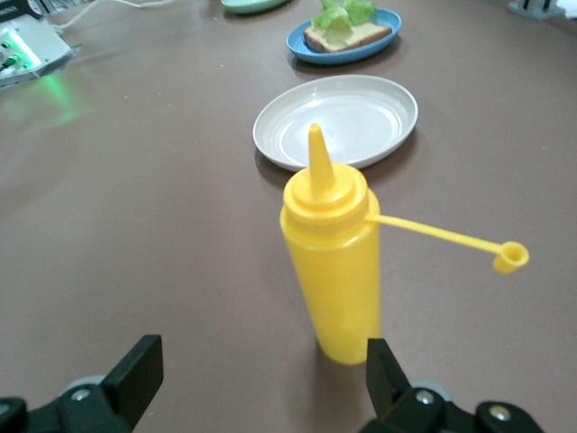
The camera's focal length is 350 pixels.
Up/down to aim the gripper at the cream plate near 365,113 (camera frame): up
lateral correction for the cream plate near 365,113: right
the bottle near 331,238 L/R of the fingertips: right
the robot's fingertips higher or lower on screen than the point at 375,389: higher
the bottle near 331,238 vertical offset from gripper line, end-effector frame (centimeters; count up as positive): 5.2
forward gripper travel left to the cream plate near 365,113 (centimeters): 30.3
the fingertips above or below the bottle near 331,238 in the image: below
